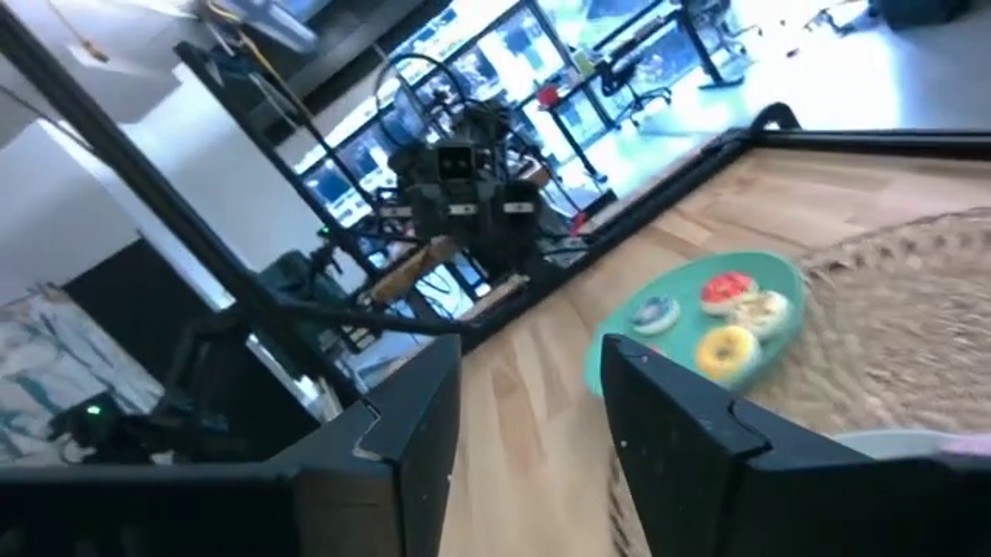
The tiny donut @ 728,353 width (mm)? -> 48
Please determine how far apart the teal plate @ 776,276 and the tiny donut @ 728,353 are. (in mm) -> 102
